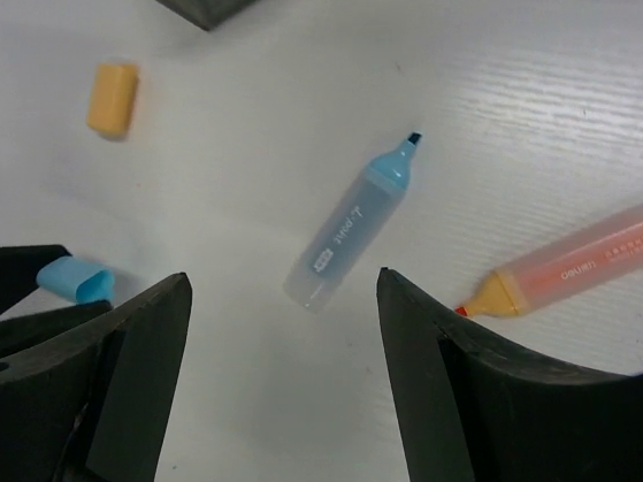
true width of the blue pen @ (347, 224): 3 centimeters
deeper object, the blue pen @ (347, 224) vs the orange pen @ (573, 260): the blue pen
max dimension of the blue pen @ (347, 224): 11 centimeters
